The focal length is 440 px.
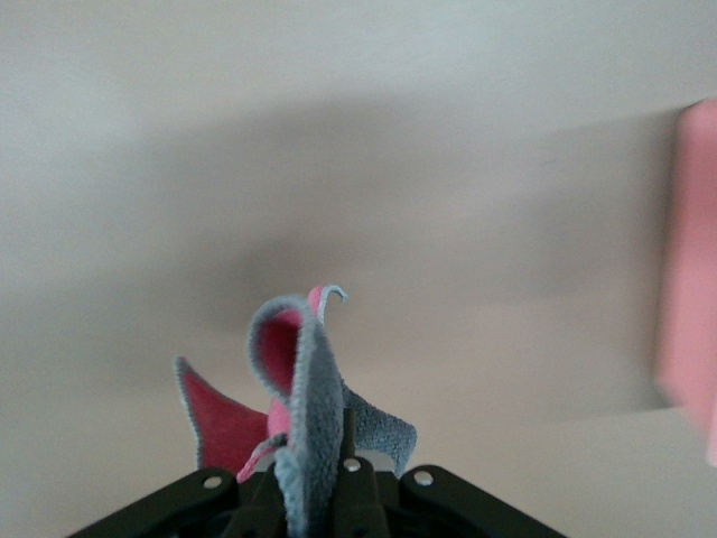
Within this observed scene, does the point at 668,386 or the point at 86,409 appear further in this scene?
the point at 86,409

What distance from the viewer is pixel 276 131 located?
382 millimetres

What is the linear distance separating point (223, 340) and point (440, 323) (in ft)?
0.77

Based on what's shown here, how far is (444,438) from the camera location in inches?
20.48

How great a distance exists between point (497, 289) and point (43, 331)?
0.49 m

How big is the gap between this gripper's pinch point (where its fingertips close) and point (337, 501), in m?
0.07

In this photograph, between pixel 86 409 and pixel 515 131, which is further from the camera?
pixel 86 409

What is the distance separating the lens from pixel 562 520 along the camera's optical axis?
57.3cm

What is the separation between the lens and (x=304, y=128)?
0.38m

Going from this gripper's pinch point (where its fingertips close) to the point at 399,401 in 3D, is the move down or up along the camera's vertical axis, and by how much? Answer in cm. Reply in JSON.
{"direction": "down", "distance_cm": 9.1}

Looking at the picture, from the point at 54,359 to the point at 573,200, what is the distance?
1.893ft

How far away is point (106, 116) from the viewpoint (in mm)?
381

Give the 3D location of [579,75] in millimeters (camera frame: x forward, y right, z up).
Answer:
(357, 182, 162)

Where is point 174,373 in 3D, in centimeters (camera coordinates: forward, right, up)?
(49.3, -21.4, -11.8)

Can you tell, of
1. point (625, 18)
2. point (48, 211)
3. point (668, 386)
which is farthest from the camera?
point (668, 386)

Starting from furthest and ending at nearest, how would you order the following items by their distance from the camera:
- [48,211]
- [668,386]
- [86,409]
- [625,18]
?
[86,409], [668,386], [48,211], [625,18]

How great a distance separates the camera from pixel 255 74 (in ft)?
1.19

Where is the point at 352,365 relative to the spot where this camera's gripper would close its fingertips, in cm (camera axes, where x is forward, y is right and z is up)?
(31.7, 0.1, -4.6)

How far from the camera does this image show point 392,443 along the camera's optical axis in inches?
7.65

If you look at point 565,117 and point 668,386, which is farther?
point 668,386

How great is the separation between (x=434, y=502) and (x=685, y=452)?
0.59 meters

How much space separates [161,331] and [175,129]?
0.709 feet

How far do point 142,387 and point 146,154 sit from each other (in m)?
0.27

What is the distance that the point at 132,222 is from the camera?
420 mm

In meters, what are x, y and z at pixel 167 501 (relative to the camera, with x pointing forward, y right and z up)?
(0.101, -0.045, -0.054)

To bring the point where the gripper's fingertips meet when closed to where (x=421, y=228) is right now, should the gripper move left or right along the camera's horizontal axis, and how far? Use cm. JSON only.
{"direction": "right", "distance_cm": 6.9}

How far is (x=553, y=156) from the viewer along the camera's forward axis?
0.38m
